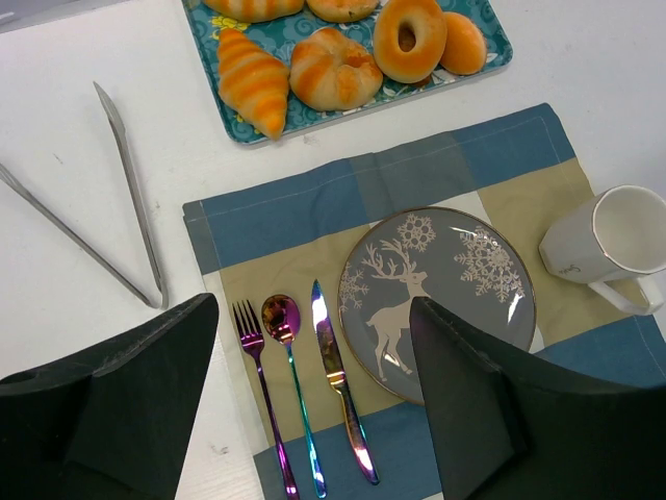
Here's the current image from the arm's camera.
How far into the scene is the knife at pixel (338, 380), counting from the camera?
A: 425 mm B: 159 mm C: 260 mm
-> A
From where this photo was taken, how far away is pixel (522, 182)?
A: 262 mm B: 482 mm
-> B
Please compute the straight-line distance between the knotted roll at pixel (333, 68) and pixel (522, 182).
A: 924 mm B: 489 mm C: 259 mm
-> C
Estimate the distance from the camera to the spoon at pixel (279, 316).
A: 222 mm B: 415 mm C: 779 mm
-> B
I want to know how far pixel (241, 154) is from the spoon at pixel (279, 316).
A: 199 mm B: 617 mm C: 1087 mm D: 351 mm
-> A
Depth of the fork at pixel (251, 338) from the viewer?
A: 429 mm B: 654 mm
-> A
